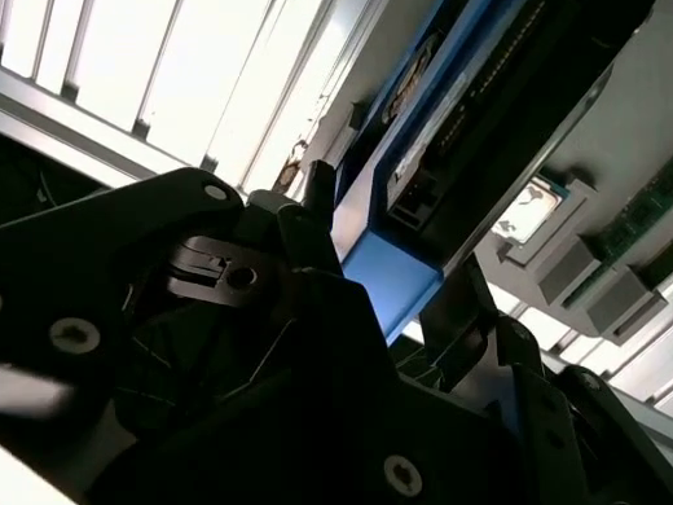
> I'd like the distance from the camera to the surface at column 660, row 244.
10.7 inches
> I'd like the distance from the camera to the surface at column 656, row 161.
9.8 inches
> I'd like the distance from the camera to the surface at column 542, row 45.
3.8 inches
> I'd like the distance from the camera to the surface at column 7, row 13.
9.8 inches
> I'd like the distance from the camera to the surface at column 388, row 198.
4.7 inches
> I'd like the distance from the camera to the surface at column 363, row 231.
4.5 inches
> Along the viewing direction, how far away is the surface at column 632, row 237?
9.7 inches
